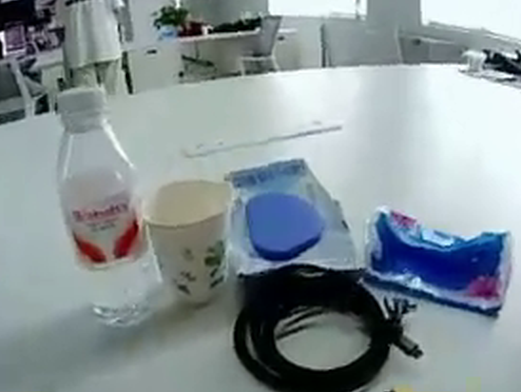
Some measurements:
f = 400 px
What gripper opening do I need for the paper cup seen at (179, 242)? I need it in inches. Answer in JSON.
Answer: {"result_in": 2}
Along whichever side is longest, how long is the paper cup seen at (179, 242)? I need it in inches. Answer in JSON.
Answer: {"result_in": 4}
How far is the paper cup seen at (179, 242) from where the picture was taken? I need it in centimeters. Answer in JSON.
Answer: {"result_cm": 28}
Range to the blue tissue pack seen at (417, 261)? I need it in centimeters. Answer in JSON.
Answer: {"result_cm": 32}
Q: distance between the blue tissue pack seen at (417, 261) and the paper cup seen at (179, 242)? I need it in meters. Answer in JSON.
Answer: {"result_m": 0.21}
